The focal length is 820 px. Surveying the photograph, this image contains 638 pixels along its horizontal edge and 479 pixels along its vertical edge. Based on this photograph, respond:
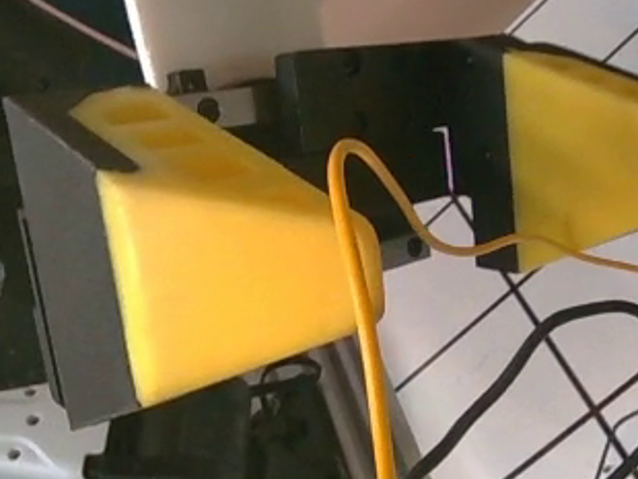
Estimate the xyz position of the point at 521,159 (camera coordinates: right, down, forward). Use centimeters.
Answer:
(5.2, -2.0, 20.5)

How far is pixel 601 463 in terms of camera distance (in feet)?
1.24

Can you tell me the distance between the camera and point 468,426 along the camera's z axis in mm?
442

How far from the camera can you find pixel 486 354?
462 millimetres

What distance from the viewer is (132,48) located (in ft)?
2.07

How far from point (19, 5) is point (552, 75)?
0.15 m

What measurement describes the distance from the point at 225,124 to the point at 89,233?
0.262ft

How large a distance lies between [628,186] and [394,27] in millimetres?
508

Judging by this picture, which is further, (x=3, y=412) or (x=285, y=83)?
(x=3, y=412)

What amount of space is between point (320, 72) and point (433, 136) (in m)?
0.04

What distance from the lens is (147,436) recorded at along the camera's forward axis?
397 millimetres

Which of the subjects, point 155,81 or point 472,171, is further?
point 472,171

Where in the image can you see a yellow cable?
(371,364)

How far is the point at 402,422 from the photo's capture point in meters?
0.48

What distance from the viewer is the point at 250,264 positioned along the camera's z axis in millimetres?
110

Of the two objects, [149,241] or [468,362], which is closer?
[149,241]

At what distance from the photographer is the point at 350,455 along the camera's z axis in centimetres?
49.1

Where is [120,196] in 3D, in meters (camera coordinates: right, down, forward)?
(-0.026, -0.006, 0.111)
